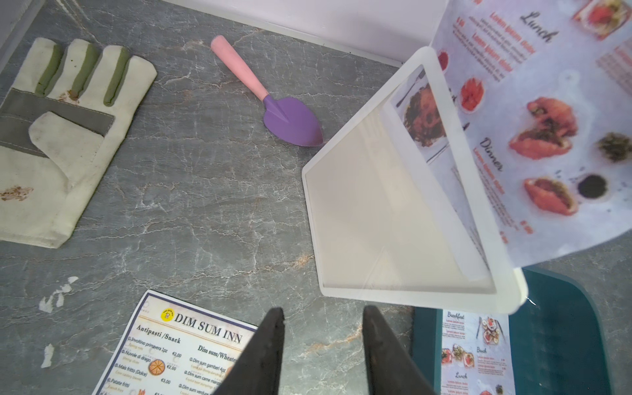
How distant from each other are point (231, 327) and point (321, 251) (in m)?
0.136

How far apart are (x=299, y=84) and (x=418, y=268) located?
332 mm

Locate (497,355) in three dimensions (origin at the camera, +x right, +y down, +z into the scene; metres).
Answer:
(0.261, 0.220, 0.323)

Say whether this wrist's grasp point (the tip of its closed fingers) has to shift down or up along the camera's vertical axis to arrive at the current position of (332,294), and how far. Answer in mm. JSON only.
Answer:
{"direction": "down", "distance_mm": 64}

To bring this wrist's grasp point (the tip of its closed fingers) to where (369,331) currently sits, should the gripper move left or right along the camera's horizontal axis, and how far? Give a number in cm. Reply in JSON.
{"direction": "right", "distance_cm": 1.9}

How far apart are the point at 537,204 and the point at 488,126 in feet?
0.153

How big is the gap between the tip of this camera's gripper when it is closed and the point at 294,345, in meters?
0.220

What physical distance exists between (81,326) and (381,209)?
33.3 centimetres

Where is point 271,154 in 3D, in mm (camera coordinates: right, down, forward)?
(-72, -56, 335)

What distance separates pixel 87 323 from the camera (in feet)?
0.781

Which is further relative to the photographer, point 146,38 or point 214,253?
point 146,38

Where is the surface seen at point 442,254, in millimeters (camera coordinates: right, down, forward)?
(84, 38, 151)

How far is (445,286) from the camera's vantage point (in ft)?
0.490

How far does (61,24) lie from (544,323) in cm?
83.5

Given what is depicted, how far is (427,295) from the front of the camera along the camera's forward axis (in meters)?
0.161

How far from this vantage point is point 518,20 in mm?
113

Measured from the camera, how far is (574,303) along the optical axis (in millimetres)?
315

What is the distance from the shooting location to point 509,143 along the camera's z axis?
0.120 meters

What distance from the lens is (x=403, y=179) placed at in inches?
7.00

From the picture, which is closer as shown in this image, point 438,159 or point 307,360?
point 438,159

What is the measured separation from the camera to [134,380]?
234mm

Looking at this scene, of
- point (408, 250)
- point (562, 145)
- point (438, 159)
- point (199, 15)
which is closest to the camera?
point (562, 145)

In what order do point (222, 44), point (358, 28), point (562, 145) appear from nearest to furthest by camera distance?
point (562, 145), point (222, 44), point (358, 28)

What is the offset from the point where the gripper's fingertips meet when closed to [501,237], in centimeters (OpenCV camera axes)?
(10.3, -2.8, 3.0)

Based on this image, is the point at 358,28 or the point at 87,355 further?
the point at 358,28

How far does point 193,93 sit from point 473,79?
35.5 centimetres

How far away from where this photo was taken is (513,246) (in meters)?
0.121
